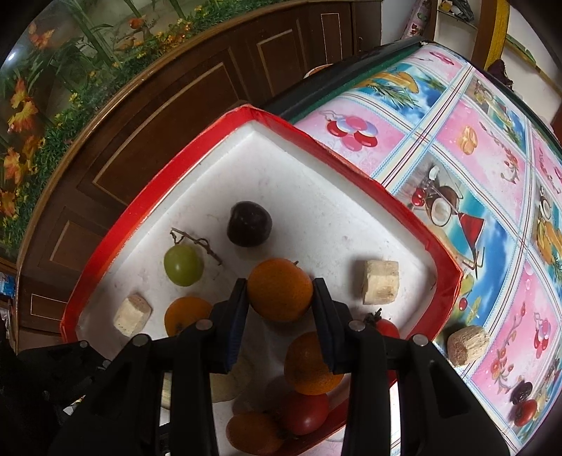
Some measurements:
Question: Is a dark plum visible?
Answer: Yes

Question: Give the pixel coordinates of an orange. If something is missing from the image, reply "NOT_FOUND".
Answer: (279, 289)

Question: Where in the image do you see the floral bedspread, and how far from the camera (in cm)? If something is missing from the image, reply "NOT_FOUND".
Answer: NOT_FOUND

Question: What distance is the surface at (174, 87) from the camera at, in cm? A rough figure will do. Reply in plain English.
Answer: Roughly 57 centimeters.

